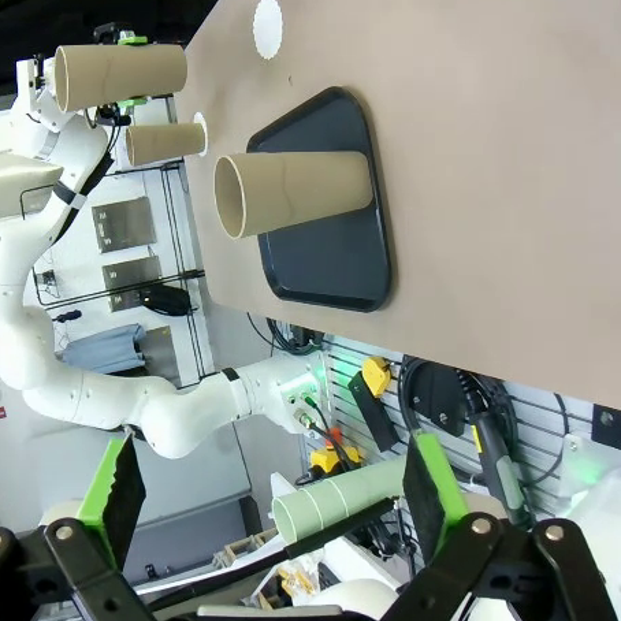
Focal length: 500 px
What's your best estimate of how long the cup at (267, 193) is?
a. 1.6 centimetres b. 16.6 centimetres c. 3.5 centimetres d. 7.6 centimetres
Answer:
b.
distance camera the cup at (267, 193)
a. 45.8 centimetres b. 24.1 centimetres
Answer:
a.
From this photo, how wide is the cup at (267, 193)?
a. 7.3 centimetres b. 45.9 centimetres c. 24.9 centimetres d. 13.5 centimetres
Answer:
a.
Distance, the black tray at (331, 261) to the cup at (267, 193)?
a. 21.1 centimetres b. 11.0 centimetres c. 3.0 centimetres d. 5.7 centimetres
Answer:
a.
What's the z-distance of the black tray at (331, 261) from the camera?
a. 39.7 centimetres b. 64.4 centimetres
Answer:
b.
